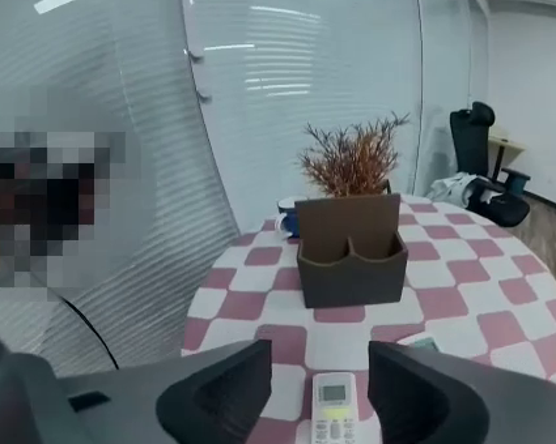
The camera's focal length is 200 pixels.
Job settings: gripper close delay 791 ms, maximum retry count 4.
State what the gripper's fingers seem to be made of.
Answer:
Dark plastic or rubber
What is the depth value of the spot at (237, 268)? Round it. Answer in a sentence.
Answer:
Looking through the camera, the spot at (237, 268) is about 44cm away.
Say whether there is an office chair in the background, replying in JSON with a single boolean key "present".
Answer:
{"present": true}
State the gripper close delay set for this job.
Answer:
The gripper close delay is set to 791 ms.
Can you tell me whether the spot seen at (336, 419) or the spot at (281, 281) is closer to the camera? Answer in a sentence.
Answer:
Between the spot seen at (336, 419) and the spot at (281, 281), the one more in the foreground is the spot seen at (336, 419).
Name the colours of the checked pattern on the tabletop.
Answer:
Pink and white
